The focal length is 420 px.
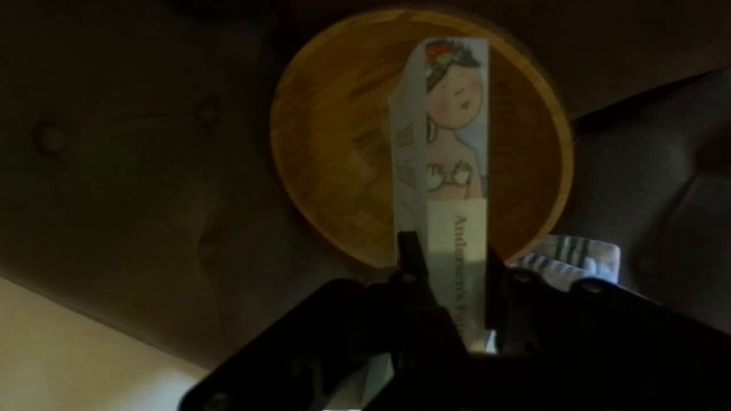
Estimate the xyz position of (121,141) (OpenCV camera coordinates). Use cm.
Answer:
(-20.9, -5.6, 35.5)

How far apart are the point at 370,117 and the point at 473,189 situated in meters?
0.34

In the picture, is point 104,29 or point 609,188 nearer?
point 104,29

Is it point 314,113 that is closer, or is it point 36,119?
point 36,119

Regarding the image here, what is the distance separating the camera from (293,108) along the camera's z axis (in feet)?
1.34

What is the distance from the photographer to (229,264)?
0.43m

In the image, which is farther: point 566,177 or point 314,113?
point 314,113

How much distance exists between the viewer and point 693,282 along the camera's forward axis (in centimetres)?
35.5

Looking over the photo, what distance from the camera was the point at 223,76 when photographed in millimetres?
409

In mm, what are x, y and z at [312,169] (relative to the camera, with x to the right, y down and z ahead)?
(-62, -42, 463)

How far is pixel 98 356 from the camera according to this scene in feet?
1.24

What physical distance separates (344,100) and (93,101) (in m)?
0.23

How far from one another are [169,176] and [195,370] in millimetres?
207

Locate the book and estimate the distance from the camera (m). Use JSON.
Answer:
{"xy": [457, 125], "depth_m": 0.141}

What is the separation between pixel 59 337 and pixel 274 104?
27.1 centimetres

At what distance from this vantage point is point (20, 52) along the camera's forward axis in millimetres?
305

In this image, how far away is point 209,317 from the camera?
1.375 feet

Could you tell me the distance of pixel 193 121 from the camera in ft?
1.30
